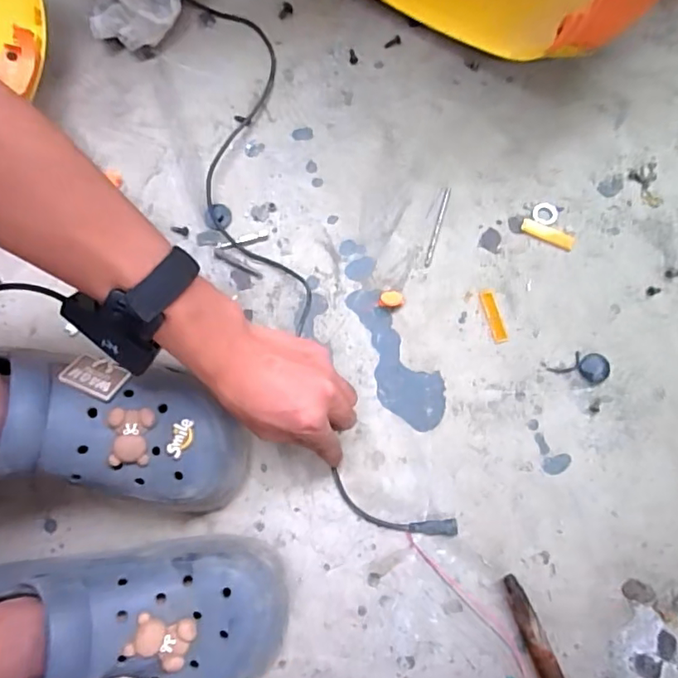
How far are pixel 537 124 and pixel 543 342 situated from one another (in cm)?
21.3

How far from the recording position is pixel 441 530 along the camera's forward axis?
43.1 centimetres

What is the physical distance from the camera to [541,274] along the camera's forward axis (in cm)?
48.1

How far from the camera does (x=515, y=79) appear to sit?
1.705 feet

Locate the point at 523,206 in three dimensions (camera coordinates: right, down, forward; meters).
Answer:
(0.171, -0.122, 0.492)

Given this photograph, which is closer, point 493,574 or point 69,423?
point 69,423

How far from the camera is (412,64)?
53.2cm

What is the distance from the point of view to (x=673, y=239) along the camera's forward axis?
483 mm

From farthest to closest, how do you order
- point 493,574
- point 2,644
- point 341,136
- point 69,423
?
point 341,136 → point 493,574 → point 69,423 → point 2,644

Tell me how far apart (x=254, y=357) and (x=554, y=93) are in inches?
15.41

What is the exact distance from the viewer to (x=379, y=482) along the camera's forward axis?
0.445 m

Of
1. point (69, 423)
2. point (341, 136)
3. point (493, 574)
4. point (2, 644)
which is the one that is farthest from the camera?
point (341, 136)

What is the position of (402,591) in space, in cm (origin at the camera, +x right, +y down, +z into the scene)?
(5.1, 20.4, 42.9)

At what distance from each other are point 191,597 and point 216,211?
327 mm

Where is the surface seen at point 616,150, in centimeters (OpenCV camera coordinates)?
(26.1, -17.8, 50.0)

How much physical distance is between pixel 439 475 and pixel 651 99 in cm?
41.0

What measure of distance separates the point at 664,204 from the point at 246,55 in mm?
428

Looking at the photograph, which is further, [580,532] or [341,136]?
[341,136]

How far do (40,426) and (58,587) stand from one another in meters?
0.109

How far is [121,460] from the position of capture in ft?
1.286

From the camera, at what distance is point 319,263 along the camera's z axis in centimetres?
48.8

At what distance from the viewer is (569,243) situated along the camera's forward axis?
484mm

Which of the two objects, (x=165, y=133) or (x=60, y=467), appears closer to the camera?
(x=60, y=467)
